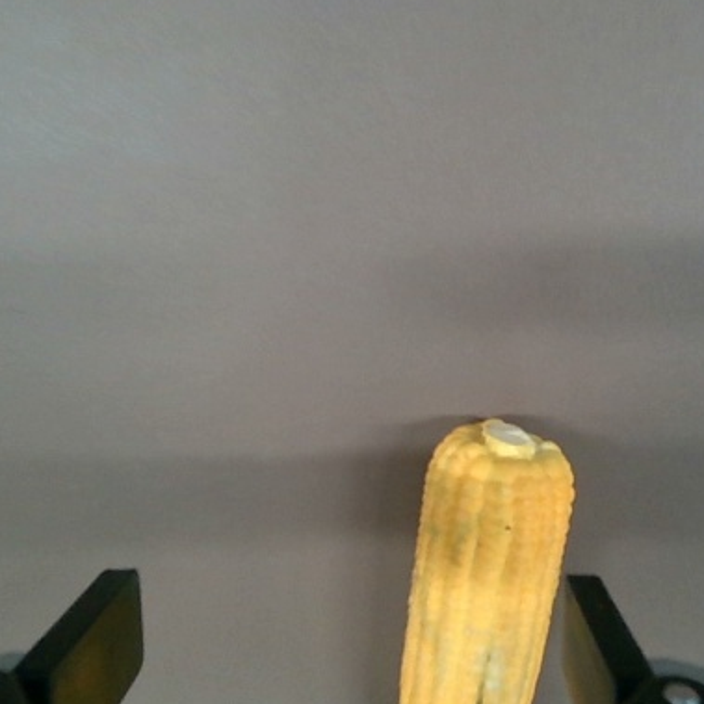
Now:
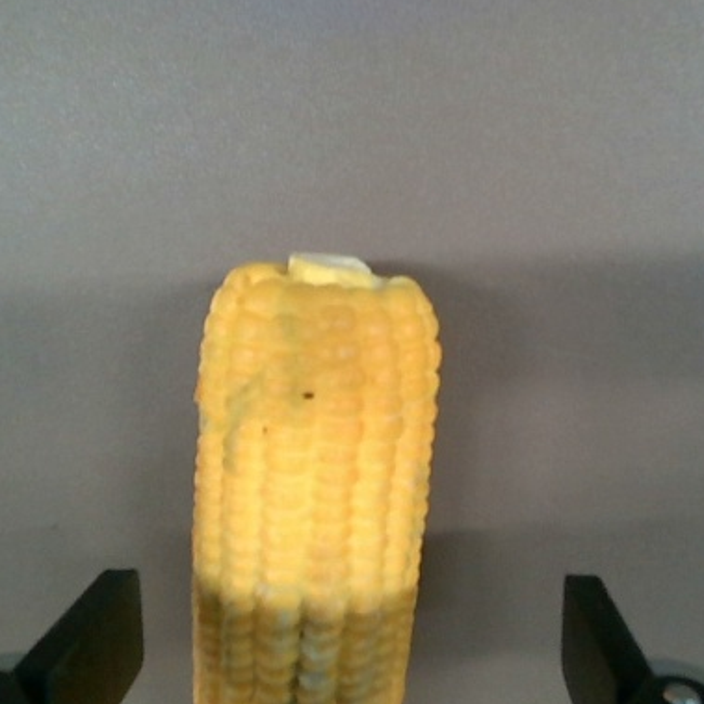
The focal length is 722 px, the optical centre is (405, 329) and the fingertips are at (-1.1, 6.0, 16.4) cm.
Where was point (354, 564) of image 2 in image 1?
[522, 619]
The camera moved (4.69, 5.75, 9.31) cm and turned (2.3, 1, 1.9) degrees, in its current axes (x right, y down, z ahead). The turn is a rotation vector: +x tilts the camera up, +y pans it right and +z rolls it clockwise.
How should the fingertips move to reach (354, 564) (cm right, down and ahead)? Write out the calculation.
Match in image 1: (522, 619)
Lens distortion: small
With the camera's turn undone = (522, 619) rotated by (-2.3, -1, -1.9) degrees = (521, 648)
Shift in x = 521 − 354 = 167 px
Pixels from centre = 521 − 405 = 116 px
Depth = (focal length × move right − pixels from centre × move ahead) ÷ shift = (722 × 4.69 − 116 × 9.31) ÷ 167 = (3386.18 − 1079.96) ÷ 167 = 2306.22 ÷ 167 = 13.8 cm
Right of the camera = (x − centre x) × depth ÷ focal length = (354 − 405) × 13.8 ÷ 722 = -1.0 cm
Down from the camera = (y − centre y) × depth ÷ focal length = (564 − 329) × 13.8 ÷ 722 = 4.5 cm
From the fingertips = (right, down, depth) − fingertips = (-1.0, 4.5, 13.8) − (-1.1, 6.0, 16.4) = (0.1, -1.5, -2.6) cm
Between the fingers? maybe
